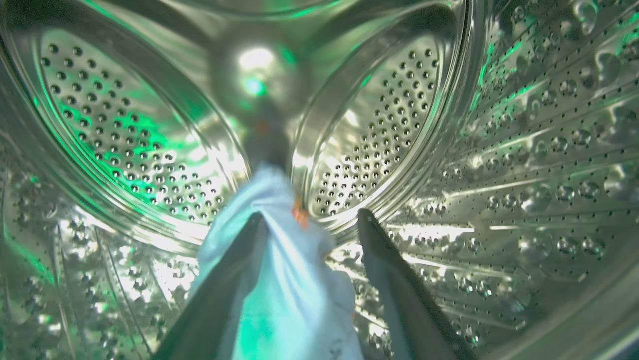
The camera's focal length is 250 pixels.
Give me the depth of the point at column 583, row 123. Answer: Around 157 mm.
